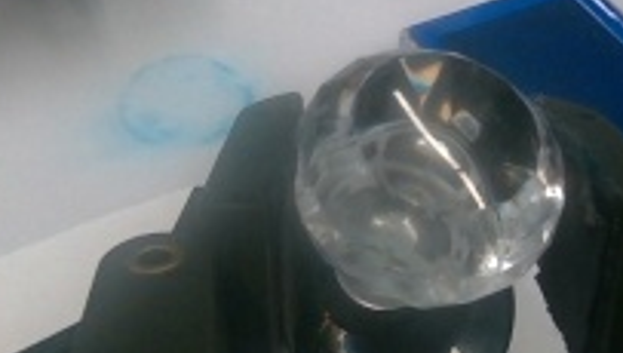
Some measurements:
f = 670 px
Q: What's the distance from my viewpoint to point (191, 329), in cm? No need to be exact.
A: 6 centimeters
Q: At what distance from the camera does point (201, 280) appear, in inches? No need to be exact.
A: 3 inches
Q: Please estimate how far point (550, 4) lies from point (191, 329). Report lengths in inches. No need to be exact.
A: 10 inches
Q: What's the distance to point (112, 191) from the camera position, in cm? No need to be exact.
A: 23 centimeters
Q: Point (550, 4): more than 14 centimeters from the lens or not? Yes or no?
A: yes
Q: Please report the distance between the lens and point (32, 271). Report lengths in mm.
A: 209 millimeters
